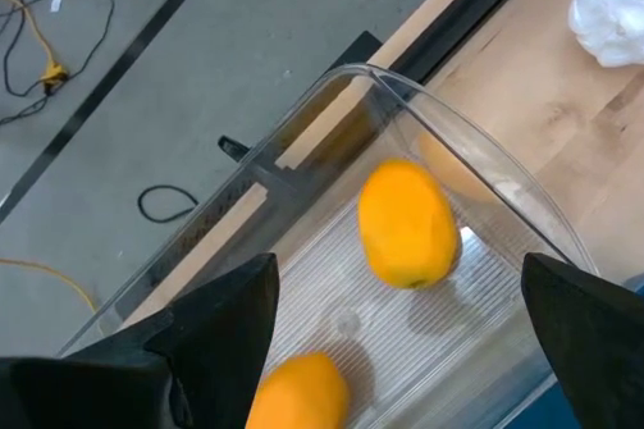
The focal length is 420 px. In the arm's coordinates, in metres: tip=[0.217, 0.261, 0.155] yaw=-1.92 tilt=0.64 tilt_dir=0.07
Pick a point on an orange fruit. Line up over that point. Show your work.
Orange fruit: pixel (407, 231)
Where the gripper would land: (455, 290)
Gap right in the picture ≈ -0.018 m
Gap up in the picture ≈ 0.030 m
Picture right, in the arm's axes = (cos(yaw), sin(yaw)) = (cos(-1.92), sin(-1.92)) = (-0.342, -0.940)
Picture up, in the arm's axes = (-sin(yaw), cos(yaw)) = (0.940, -0.342)
Move = gap right × picture right + gap up × picture up = -0.018 × (-0.342, -0.940) + 0.030 × (0.940, -0.342) = (0.034, 0.007) m
Target = tip + move = (0.217, 0.261) + (0.034, 0.007) = (0.251, 0.268) m
Distance to move = √(0.034² + 0.007²) = 0.035 m
Lined up already (within 0.02 m)? 0.035 ≥ 0.02, so no
